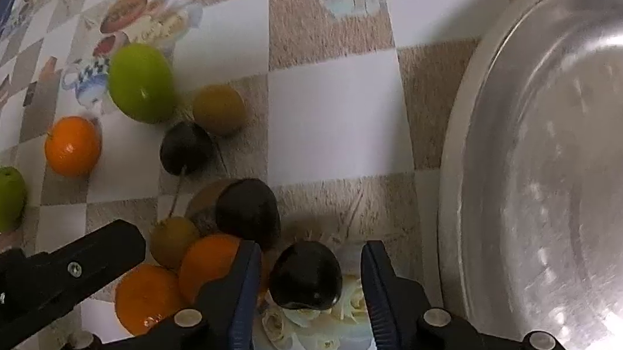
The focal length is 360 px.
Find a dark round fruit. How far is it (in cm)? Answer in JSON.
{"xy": [307, 273], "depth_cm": 12.7}
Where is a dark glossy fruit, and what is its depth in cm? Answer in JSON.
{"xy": [245, 210], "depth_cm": 14.1}
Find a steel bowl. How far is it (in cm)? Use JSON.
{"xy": [609, 201], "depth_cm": 11.2}
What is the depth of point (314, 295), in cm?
12.3
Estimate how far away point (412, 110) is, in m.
0.15
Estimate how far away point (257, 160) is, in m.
0.17
